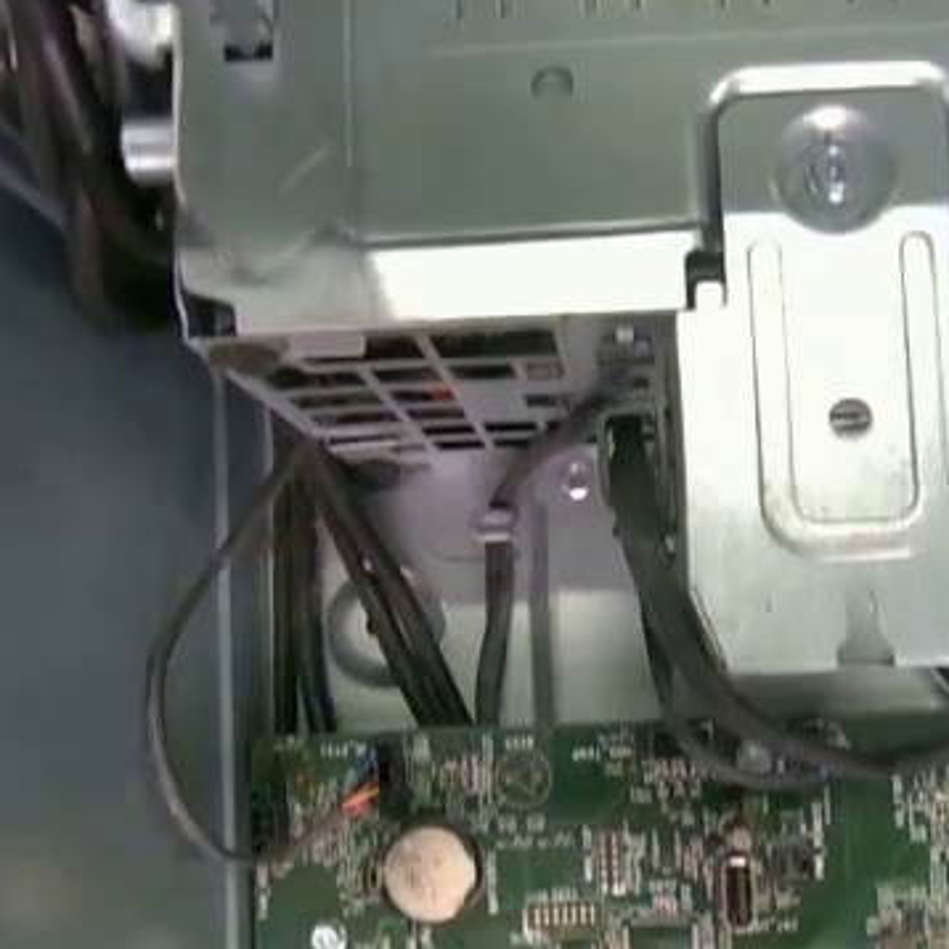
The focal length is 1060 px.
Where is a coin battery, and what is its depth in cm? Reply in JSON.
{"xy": [433, 870], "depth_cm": 22.3}
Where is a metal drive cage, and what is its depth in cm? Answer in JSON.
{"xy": [846, 377], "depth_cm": 15.1}
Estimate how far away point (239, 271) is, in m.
0.15
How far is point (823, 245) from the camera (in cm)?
15.2
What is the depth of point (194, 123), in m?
0.15
